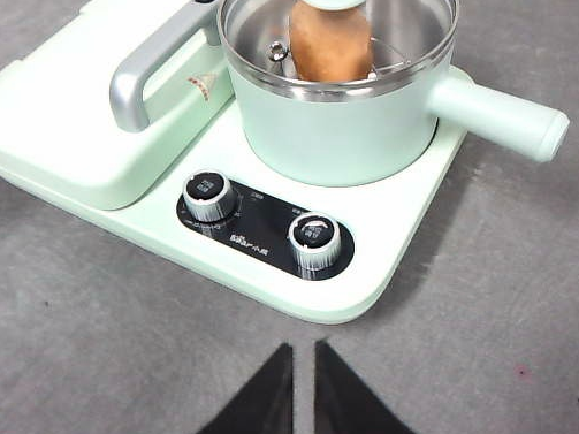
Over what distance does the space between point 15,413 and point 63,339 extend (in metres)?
0.057

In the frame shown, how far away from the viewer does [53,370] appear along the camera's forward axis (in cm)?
37.2

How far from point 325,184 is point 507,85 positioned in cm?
24.9

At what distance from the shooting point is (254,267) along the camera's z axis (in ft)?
1.117

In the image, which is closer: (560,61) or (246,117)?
(246,117)

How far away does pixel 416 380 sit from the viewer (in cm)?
34.2

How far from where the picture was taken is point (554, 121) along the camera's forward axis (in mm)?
304

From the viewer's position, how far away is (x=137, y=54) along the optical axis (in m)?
0.369

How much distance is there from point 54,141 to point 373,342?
0.889ft

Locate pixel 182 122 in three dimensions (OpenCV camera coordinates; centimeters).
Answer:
(-8.1, -7.1, 39.7)

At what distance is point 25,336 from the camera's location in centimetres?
39.0

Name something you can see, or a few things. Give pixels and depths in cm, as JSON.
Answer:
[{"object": "black control panel", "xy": [268, 227], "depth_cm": 35.7}, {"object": "table", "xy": [546, 365], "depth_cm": 33.9}, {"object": "lid", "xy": [340, 14], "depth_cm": 33.6}, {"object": "small steamer", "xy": [340, 123], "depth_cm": 32.6}, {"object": "potato", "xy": [329, 43], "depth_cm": 34.1}]

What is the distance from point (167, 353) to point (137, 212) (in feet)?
0.341

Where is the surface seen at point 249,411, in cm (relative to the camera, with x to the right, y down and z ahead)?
(-0.7, 3.3, 8.7)

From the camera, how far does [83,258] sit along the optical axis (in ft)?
1.405

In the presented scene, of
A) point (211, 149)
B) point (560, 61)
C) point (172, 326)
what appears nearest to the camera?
point (172, 326)

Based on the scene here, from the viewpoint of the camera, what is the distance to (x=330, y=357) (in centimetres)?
11.1

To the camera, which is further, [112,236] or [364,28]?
[112,236]
